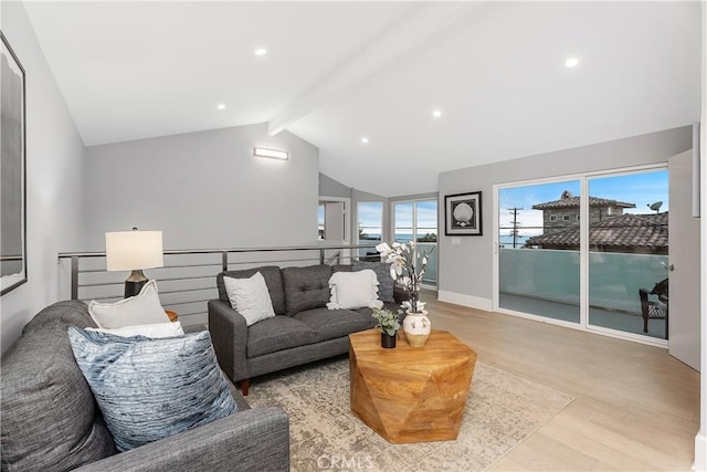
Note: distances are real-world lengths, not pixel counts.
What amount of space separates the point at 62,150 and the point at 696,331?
5.43 metres

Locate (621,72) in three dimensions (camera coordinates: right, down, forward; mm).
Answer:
(2237, -1365, 2871)

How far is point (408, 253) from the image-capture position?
7.86 ft

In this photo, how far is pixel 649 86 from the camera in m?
2.98

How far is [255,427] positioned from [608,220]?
4.41 meters

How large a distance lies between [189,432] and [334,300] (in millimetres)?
2307

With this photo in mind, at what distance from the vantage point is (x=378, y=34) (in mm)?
2762

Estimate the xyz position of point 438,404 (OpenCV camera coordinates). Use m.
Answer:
(0.48, 0.94, 1.93)

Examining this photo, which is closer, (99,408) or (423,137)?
(99,408)

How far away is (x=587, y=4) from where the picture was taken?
2.30m

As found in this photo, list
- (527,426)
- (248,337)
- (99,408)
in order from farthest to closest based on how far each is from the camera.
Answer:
(248,337), (527,426), (99,408)

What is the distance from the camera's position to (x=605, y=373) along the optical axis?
2934 millimetres

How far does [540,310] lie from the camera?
4.59m

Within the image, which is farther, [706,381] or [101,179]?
[101,179]

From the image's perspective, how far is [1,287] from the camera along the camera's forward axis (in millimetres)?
1346

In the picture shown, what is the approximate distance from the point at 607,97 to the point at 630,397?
260 centimetres

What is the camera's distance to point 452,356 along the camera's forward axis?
6.72 feet

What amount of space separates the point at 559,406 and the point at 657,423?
538 mm

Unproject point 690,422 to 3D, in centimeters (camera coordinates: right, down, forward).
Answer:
(212, 117, 216)

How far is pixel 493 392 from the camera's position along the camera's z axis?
254 centimetres

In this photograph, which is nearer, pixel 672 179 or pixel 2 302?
pixel 2 302

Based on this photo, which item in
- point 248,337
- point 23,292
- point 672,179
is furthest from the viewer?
point 672,179

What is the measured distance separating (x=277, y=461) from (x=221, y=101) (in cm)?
361
